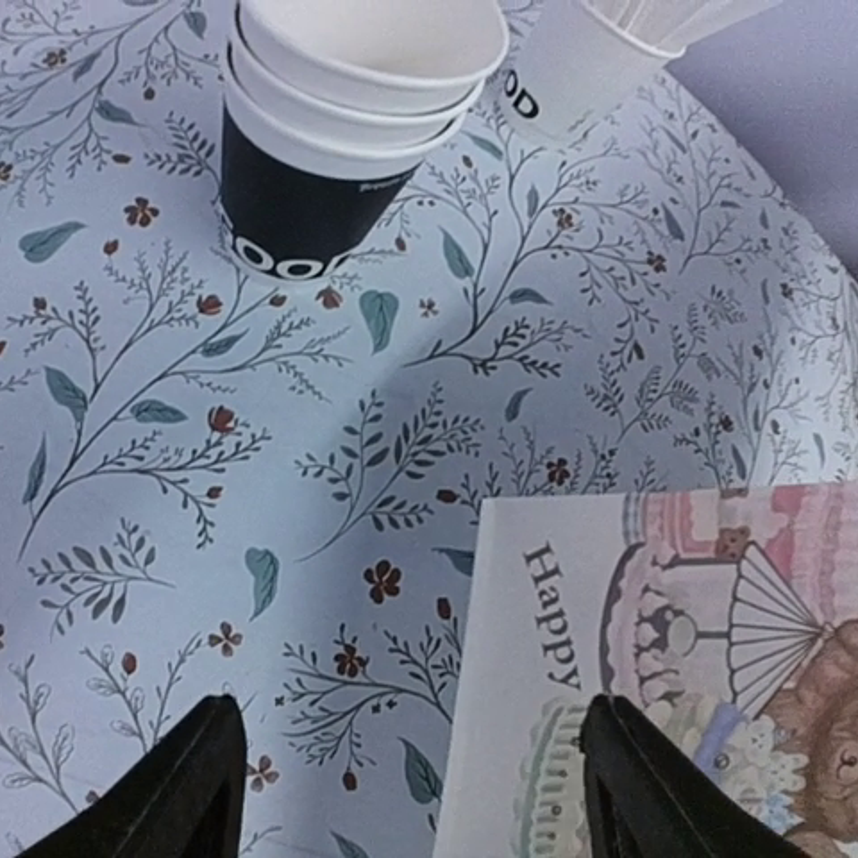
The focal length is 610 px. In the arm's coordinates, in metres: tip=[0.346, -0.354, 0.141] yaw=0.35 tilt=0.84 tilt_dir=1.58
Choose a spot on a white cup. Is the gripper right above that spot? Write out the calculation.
White cup: at (580, 67)
Spot straight below the gripper: (285, 667)
Gap right in the image ~ 0.128 m
Gap up in the image ~ 0.310 m
Image right, in the arm's axes = (cos(yaw), sin(yaw)) = (cos(0.35), sin(0.35)) = (0.939, 0.343)
Image up, in the arm's axes = (-sin(yaw), cos(yaw)) = (-0.343, 0.939)
Move = gap right * image right + gap up * image up = 0.128 * (0.939, 0.343) + 0.310 * (-0.343, 0.939) = (0.014, 0.335) m
New position = tip + move = (0.346, -0.354) + (0.014, 0.335) = (0.360, -0.019) m
Length of the move = sqrt(0.014**2 + 0.335**2) = 0.335 m
Lined up (within 0.02 m)? 0.335 >= 0.02, so no
